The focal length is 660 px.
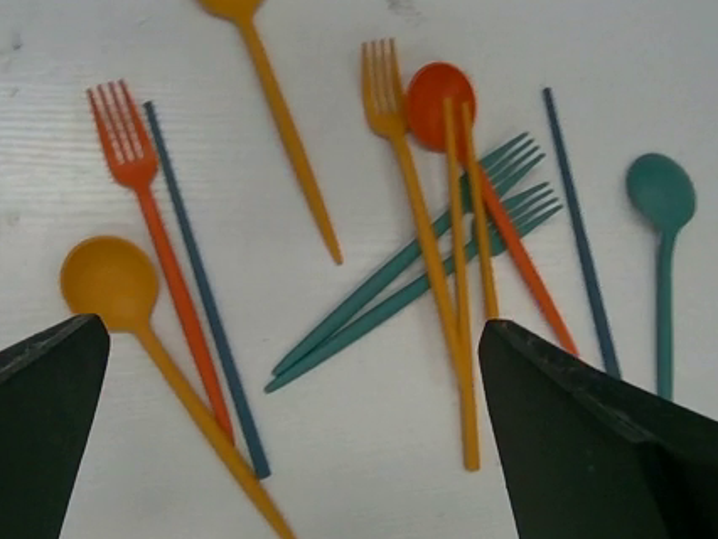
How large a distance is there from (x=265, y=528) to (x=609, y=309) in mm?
214

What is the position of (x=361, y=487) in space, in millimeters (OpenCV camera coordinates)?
(1, 106, 324)

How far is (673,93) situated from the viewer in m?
0.388

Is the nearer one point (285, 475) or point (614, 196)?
point (285, 475)

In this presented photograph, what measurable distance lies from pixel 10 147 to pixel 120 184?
0.170ft

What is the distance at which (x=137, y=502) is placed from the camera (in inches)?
11.65

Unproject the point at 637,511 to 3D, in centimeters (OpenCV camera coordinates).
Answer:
(3.3, 2.9, 8.1)

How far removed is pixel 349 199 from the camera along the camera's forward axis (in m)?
0.332

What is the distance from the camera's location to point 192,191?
312 mm

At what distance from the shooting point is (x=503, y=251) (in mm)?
352

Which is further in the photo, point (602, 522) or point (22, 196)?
point (22, 196)

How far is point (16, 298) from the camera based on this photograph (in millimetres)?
287

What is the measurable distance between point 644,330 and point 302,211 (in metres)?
0.201

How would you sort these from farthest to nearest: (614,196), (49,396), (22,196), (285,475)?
(614,196) > (285,475) > (22,196) > (49,396)

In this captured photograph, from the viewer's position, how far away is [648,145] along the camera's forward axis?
0.381 meters

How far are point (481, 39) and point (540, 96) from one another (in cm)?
4.5

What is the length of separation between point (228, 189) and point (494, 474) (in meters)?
0.197

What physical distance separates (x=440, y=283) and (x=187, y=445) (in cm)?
14.3

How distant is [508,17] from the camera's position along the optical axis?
0.363 m

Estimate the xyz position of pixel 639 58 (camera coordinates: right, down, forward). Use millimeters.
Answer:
(161, -122, 384)

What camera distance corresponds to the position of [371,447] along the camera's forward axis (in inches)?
12.87

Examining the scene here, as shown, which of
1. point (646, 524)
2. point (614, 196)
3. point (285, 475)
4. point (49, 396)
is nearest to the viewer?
point (646, 524)
